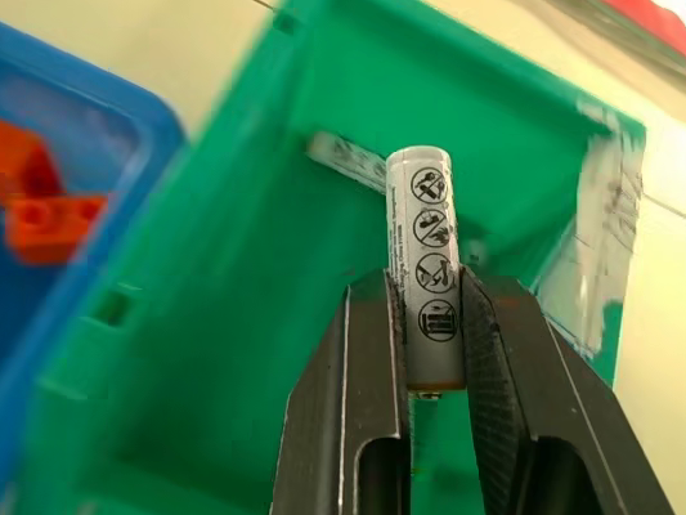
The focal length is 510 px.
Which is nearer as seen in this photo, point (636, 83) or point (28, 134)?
point (28, 134)

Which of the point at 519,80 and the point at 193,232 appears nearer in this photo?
the point at 193,232

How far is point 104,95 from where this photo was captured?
145 mm

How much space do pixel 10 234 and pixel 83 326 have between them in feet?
0.260

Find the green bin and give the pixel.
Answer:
(228, 334)

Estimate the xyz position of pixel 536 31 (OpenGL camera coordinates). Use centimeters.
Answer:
(11.6, 13.6, -30.1)

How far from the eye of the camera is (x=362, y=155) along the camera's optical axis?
0.218 meters

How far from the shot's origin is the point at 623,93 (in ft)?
1.020

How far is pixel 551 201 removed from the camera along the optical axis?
0.188 m

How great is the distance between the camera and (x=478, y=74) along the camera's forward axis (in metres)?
0.163

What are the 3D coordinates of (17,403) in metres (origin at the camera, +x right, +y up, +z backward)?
(-0.071, -0.032, -0.111)

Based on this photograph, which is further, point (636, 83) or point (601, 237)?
point (636, 83)

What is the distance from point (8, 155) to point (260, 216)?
0.088m

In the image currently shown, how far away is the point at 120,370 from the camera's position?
110mm

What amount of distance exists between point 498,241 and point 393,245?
137mm

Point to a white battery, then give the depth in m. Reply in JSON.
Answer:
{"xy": [422, 204], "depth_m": 0.098}

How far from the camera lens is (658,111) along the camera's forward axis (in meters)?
0.316

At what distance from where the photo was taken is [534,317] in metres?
0.071

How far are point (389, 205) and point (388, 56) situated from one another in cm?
8.8
